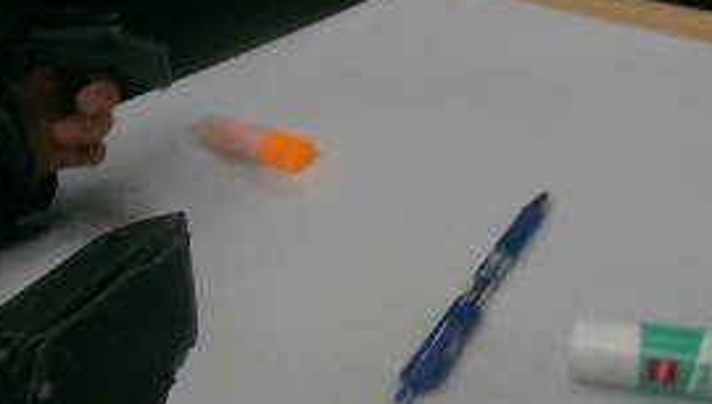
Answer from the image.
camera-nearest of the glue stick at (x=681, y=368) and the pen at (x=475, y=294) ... the glue stick
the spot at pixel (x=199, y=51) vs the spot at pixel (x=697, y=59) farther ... the spot at pixel (x=199, y=51)
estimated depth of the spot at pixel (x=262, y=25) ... 130.1 centimeters
